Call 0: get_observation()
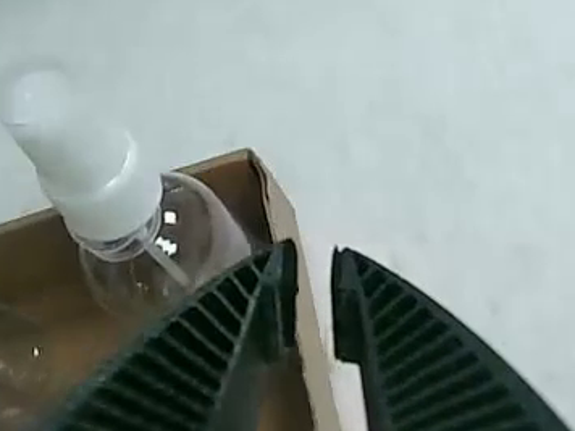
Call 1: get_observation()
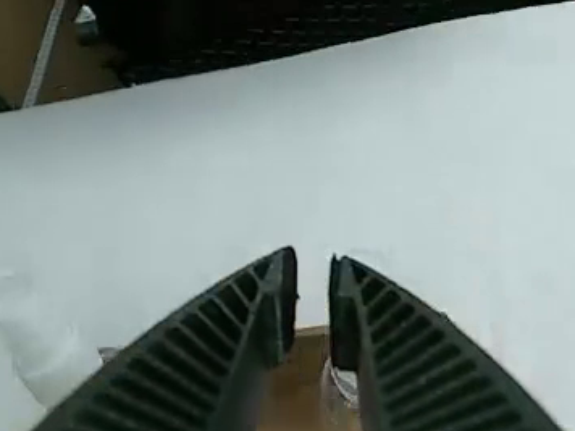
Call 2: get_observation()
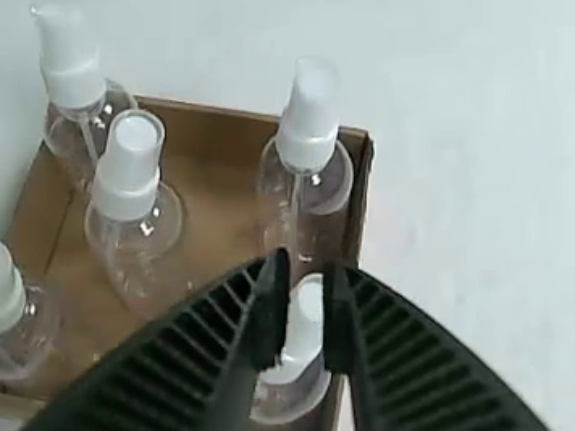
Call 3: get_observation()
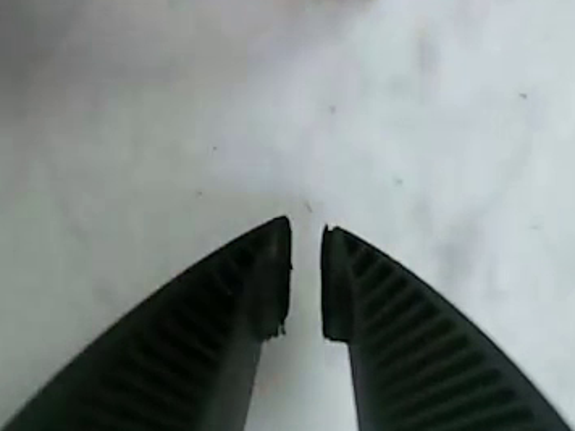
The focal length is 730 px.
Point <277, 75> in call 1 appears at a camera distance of 47.9 cm.
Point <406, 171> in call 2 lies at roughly 41.1 cm from the camera.
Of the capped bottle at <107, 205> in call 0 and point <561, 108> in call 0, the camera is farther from point <561, 108> in call 0.
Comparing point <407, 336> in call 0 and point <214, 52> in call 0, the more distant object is point <214, 52> in call 0.
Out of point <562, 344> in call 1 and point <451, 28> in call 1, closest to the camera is point <562, 344> in call 1.
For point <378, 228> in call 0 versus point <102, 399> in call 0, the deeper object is point <378, 228> in call 0.
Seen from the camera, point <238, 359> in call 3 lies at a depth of 11.0 cm.
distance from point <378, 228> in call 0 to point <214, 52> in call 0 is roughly 12.7 cm
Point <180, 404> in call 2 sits 9.7 cm from the camera.
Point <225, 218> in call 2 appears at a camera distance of 39.8 cm.
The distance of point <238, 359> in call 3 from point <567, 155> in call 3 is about 8.1 cm.
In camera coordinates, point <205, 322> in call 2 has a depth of 11.6 cm.
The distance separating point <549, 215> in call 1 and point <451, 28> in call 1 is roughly 15.9 cm.
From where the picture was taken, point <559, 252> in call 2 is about 38.9 cm away.
